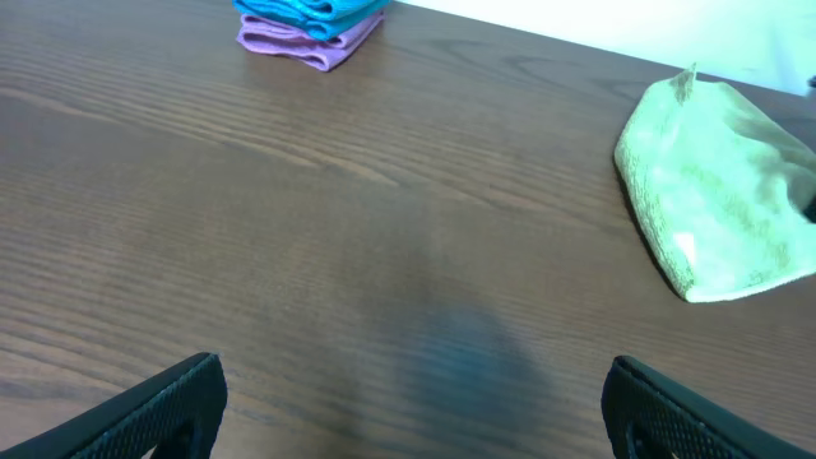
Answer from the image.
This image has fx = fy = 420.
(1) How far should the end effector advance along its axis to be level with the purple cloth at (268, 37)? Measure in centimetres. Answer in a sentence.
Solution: I'd say 38 centimeters.
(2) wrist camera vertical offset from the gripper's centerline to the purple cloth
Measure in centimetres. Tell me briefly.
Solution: Target offset 6 centimeters up.
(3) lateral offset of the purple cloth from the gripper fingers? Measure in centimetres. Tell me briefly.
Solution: Probably 14 centimeters left.
